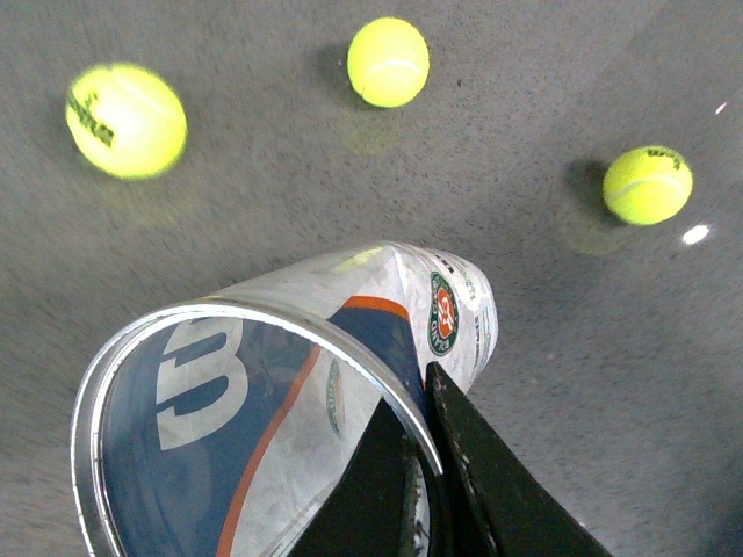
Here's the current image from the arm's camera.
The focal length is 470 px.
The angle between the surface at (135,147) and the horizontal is 59 degrees.
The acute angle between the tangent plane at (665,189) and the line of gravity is 32 degrees.
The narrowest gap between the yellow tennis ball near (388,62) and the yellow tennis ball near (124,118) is 5.3 inches.
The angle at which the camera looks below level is 63 degrees.
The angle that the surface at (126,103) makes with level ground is 19 degrees.
